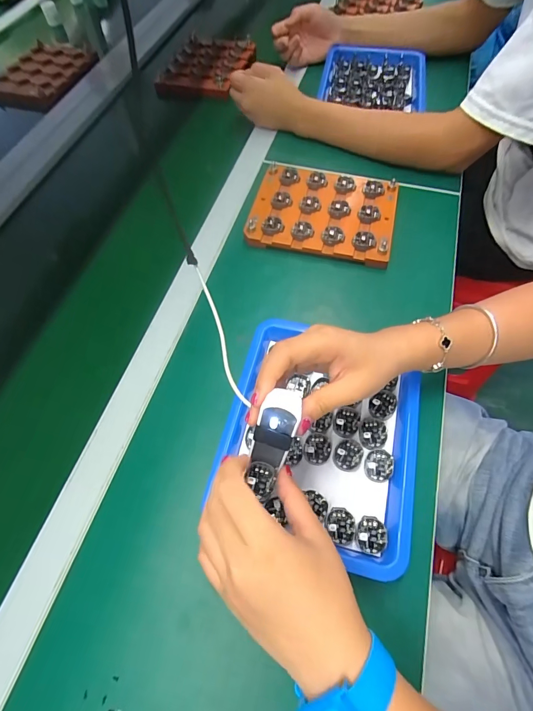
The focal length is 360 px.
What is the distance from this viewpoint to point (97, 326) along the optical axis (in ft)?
4.464

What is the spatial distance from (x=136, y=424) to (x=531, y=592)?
0.396m

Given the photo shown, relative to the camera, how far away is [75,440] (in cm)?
129.1

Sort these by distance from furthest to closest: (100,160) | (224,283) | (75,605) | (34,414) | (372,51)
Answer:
(34,414) → (100,160) → (372,51) → (224,283) → (75,605)

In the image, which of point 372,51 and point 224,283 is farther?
point 372,51

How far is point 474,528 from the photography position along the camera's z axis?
1.354ft

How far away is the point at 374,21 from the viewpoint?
655 millimetres

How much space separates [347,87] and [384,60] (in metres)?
0.101

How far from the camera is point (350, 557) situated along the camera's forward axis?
0.291 metres

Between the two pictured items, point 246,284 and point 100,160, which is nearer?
point 246,284

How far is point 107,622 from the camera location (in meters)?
0.291

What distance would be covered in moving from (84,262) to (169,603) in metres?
1.236

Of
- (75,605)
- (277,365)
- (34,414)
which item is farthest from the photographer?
(34,414)

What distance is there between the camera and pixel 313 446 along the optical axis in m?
0.344

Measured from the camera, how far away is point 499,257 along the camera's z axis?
2.263 feet

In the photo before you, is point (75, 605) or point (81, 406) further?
point (81, 406)

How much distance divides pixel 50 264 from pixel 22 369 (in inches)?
14.43

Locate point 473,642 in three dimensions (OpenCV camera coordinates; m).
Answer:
(0.201, 0.280, 0.350)

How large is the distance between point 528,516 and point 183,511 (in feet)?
1.087

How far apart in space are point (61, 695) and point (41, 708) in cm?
1.5

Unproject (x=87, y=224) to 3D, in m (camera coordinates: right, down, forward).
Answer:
(-0.600, -0.437, 1.203)

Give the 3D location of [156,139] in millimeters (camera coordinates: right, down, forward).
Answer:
(-315, -616, 1028)

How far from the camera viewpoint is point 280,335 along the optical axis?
1.308 ft
